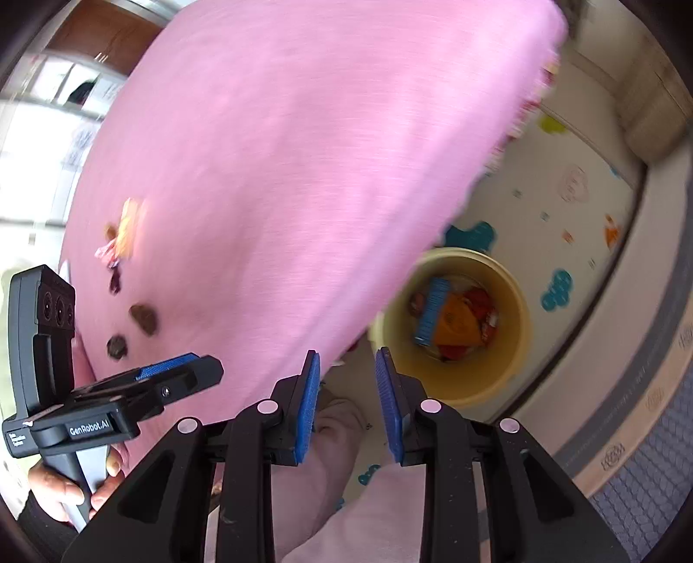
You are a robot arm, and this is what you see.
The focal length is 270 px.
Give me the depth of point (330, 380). 78.0 cm
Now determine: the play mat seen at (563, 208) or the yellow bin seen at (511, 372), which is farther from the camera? The play mat
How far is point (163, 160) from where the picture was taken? 38.2 cm
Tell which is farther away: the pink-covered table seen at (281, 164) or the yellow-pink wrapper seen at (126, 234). The yellow-pink wrapper
